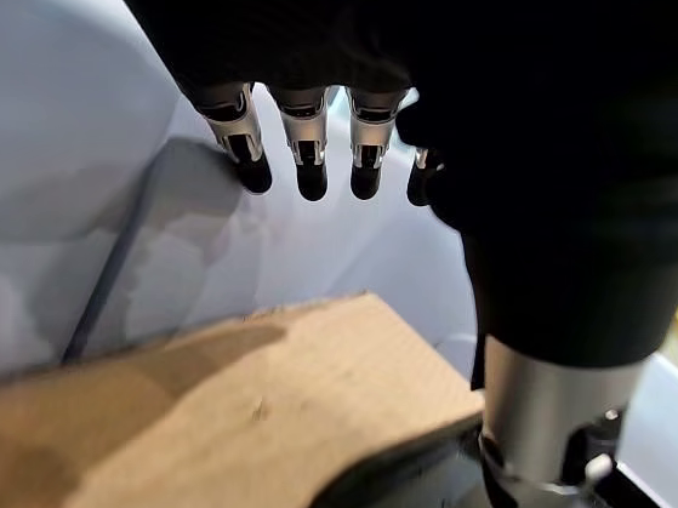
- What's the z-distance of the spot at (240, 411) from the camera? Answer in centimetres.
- Around 13.1 cm.
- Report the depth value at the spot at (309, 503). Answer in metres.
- It's 0.112 m away.
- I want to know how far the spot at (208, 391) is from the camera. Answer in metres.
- It's about 0.135 m away.
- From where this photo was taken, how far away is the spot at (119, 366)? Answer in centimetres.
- The camera is 13.2 cm from the spot at (119, 366).
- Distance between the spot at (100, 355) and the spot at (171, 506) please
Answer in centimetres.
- Somewhere around 7.0 cm.
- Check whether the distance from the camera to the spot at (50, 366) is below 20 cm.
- Yes.
